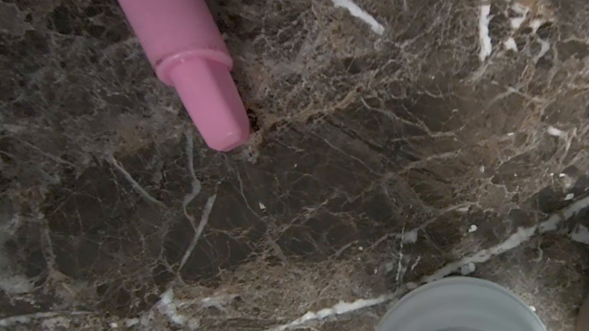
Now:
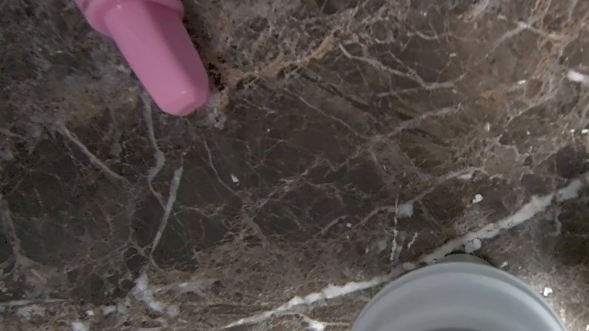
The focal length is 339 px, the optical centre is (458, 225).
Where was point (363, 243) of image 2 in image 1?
[372, 265]
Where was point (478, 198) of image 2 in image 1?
[473, 227]
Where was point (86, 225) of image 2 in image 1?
[120, 243]
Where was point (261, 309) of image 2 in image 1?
[276, 323]
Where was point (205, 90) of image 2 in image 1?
[247, 131]
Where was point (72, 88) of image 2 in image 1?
[124, 124]
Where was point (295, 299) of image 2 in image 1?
[308, 314]
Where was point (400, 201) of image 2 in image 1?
[407, 228]
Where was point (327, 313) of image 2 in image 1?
[336, 327]
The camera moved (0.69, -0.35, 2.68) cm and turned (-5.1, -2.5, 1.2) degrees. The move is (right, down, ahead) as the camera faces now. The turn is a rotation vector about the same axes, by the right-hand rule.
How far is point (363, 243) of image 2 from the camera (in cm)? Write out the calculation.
Same point in image 1: (372, 265)
Lens distortion: small
With the camera's turn undone = (372, 265) rotated by (5.1, 2.5, -1.2) degrees = (389, 236)
Disparity in x = 389 − 363 = 26 px
Pixels from centre = 389 − 458 = -69 px
Depth = (focal length × move right − pixels from centre × move ahead) ÷ disparity = (339 × 0.69 − (-69) × 2.68) ÷ 26 = (233.91 − (-184.92)) ÷ 26 = 418.83 ÷ 26 = 16.1 cm
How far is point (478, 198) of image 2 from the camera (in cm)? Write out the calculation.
Same point in image 1: (473, 227)
Lens distortion: small
With the camera's turn undone = (473, 227) rotated by (5.1, 2.5, -1.2) degrees = (488, 196)
Disparity in x = 488 − 478 = 10 px
Pixels from centre = 488 − 458 = 30 px
Depth = (focal length × move right − pixels from centre × move ahead) ÷ disparity = (339 × 0.69 − 30 × 2.68) ÷ 10 = (233.91 − 80.4) ÷ 10 = 153.51 ÷ 10 = 15.4 cm
